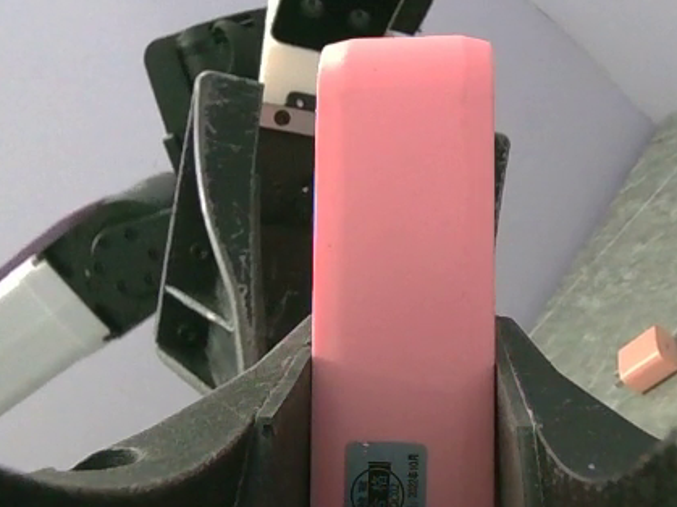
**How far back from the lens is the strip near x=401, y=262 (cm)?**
Looks like 11.4cm.

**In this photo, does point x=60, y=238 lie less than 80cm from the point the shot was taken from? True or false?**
True

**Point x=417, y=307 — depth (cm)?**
Estimated at 11.3cm.

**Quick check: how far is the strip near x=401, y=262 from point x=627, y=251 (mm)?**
The distance is about 694mm.

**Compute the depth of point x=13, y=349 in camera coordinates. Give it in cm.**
I'd estimate 38.1cm.

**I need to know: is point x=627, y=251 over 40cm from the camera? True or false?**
True

